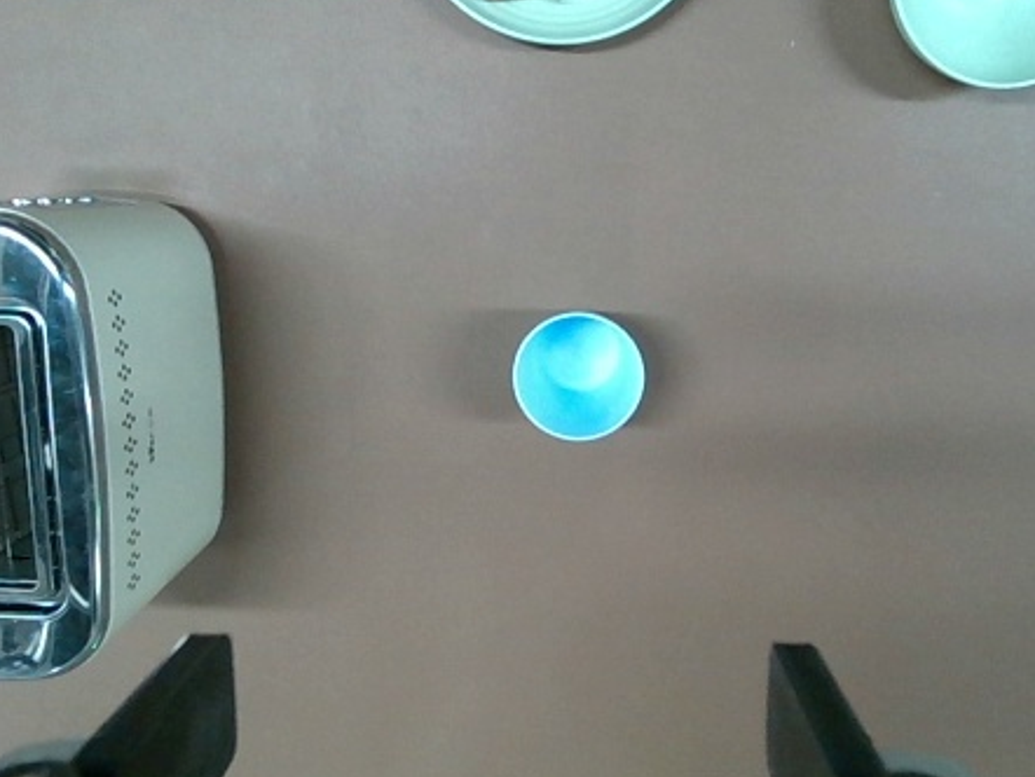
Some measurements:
Q1. Hey, how wide's the blue cup at (x=577, y=373)? A rough figure will do.
A1. 0.09 metres.

